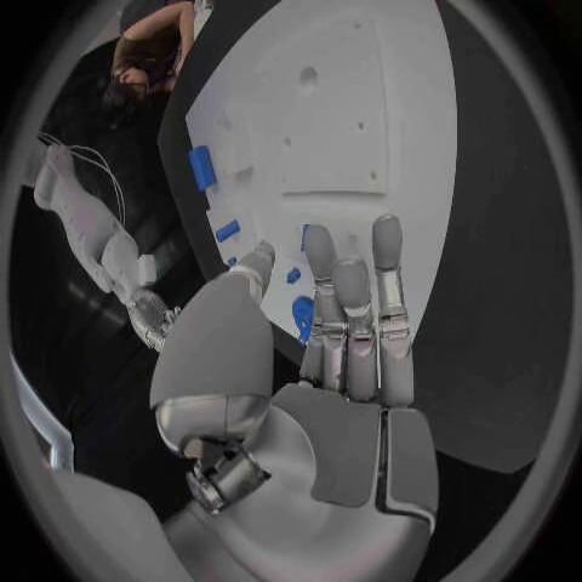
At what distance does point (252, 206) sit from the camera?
220 millimetres

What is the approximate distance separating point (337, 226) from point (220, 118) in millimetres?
180

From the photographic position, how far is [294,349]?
395mm

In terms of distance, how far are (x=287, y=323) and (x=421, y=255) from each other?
0.25 metres

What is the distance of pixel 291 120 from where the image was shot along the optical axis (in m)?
0.12

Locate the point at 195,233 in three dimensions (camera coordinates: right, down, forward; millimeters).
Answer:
(-320, -153, 481)

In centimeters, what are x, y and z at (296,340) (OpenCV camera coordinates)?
(0.6, 8.4, 35.9)

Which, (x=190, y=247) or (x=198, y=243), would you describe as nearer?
(x=198, y=243)

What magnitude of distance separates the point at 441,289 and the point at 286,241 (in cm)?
17.7

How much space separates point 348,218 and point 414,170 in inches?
2.48

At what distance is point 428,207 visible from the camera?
9.3 centimetres

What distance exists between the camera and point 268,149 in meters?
0.15

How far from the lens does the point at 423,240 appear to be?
0.349ft

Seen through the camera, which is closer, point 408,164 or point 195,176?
point 408,164

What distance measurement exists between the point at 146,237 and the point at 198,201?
13.71 inches

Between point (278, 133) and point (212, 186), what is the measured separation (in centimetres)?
18.8

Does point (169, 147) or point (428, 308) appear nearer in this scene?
point (428, 308)

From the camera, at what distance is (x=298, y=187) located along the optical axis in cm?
14.9

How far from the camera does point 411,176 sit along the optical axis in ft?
0.30

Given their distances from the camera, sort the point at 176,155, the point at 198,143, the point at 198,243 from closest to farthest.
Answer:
the point at 198,143, the point at 176,155, the point at 198,243

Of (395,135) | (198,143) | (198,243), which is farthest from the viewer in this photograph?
(198,243)

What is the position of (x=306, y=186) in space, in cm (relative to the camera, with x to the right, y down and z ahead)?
(1.2, -7.8, 14.4)

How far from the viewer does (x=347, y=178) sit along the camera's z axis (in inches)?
4.64
